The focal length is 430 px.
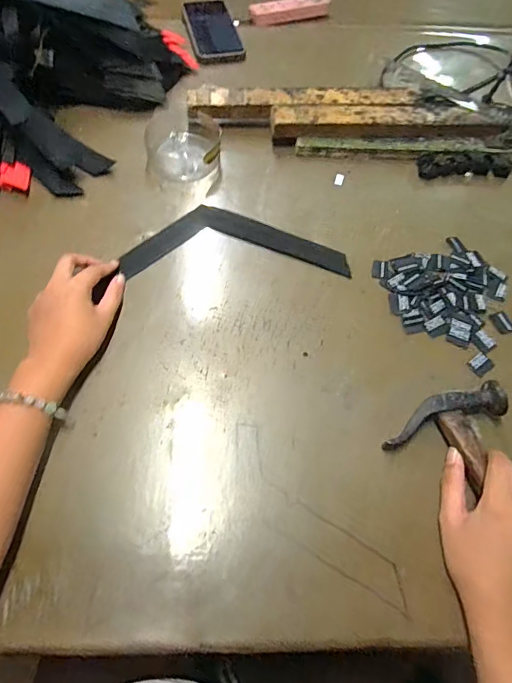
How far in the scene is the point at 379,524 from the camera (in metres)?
0.396

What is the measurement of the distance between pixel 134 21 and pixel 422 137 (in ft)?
1.409

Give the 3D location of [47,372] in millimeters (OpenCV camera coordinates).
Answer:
(-190, 27, 389)

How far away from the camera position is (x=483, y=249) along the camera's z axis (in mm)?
536

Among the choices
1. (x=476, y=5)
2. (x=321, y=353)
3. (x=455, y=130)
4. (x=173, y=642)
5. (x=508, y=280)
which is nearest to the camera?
(x=173, y=642)

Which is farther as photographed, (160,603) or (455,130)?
(455,130)

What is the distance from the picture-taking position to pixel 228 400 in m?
0.431

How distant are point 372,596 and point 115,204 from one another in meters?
0.485

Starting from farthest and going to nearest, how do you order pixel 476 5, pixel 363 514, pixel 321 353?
pixel 476 5, pixel 321 353, pixel 363 514

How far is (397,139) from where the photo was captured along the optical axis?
1.899 feet

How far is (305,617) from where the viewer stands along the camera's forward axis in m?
0.369

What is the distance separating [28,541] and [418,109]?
669 millimetres

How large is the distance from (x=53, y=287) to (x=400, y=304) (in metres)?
0.364

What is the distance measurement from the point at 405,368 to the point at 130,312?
0.969 feet

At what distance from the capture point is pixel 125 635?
0.351 metres

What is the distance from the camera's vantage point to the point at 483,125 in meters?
0.584

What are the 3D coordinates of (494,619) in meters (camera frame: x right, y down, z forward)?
(0.175, 0.202, 0.350)

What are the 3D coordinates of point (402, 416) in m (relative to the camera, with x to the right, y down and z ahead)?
(0.142, 0.070, 0.439)

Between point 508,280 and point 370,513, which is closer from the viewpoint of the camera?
point 370,513

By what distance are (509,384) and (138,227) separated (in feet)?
1.458

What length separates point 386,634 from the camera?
36.8 cm

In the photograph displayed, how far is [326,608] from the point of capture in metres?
0.373

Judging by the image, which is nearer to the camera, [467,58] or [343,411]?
[343,411]
